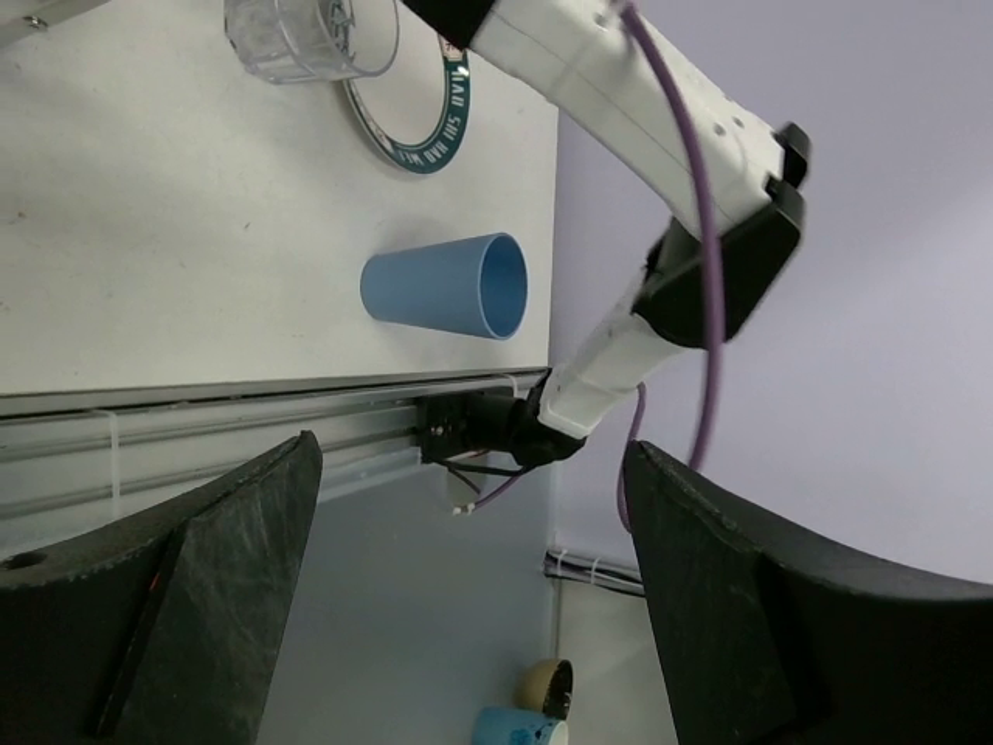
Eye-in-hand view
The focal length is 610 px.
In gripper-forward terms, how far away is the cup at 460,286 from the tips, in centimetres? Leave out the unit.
27.2

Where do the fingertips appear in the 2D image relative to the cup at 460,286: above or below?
below

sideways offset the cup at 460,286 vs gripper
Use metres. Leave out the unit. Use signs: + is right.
-0.024

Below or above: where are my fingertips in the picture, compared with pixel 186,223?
below

